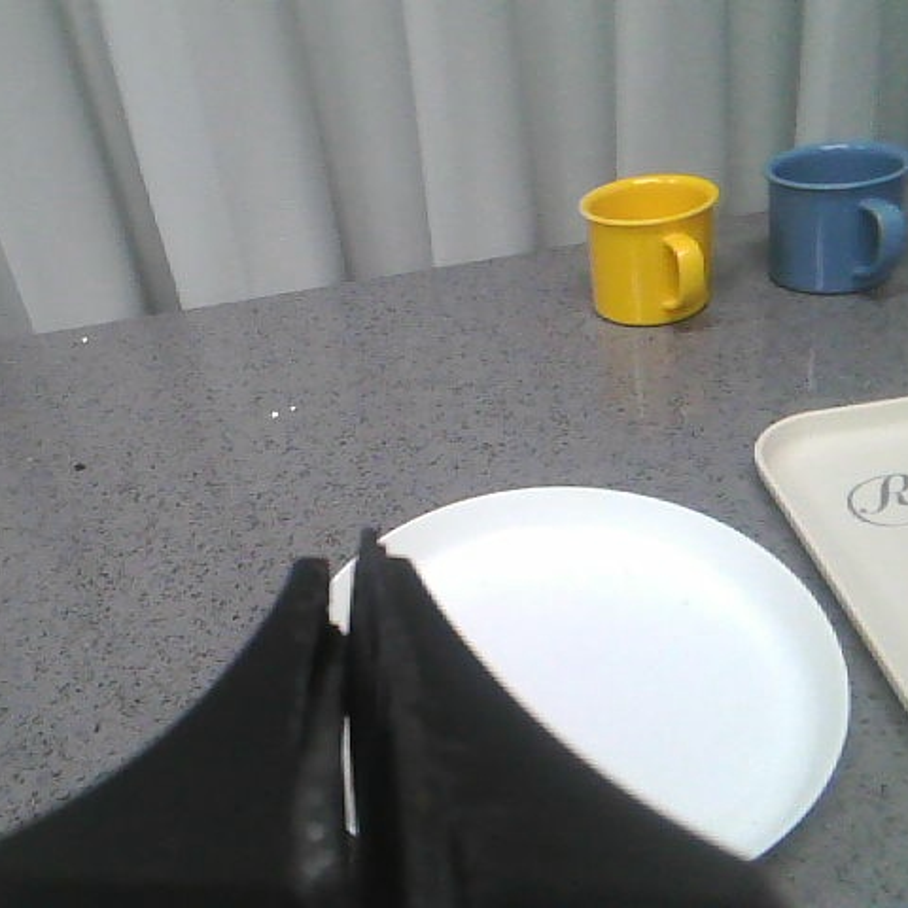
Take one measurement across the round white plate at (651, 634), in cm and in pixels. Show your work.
Actual size ~ 17.5 cm
Opposite edges: (474, 498), (829, 774)
Apparent size = sqrt((829 - 474)**2 + (774 - 498)**2) = 450 px
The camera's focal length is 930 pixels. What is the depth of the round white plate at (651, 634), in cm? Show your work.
Distance = focal length * actual size / apparent size = 930 * 17.5 / 450 = 36.2 cm
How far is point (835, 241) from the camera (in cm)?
53.4
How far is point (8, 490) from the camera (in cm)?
53.2
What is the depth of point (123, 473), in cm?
52.5
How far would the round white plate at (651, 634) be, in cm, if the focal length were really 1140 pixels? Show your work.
Distance = focal length * actual size / apparent size = 1140 * 17.5 / 450 = 44.3 cm
